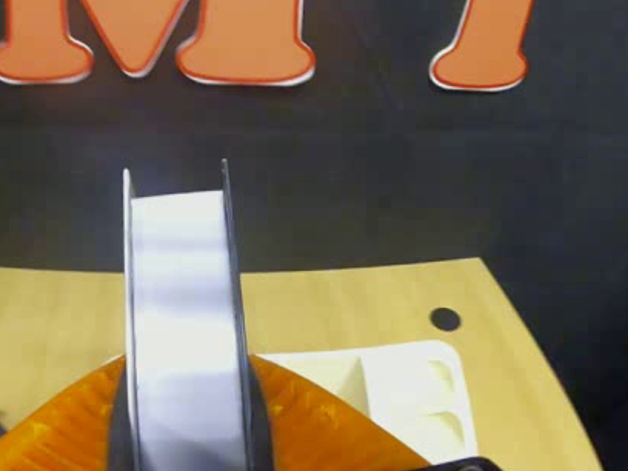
Of point 394,196 and the shelf at 416,385, nearest the camera position is the shelf at 416,385.
Point 488,157 is at a depth of 70.5 centimeters.
From the viewpoint of this photo, point 73,56 is 43.7 centimeters away.
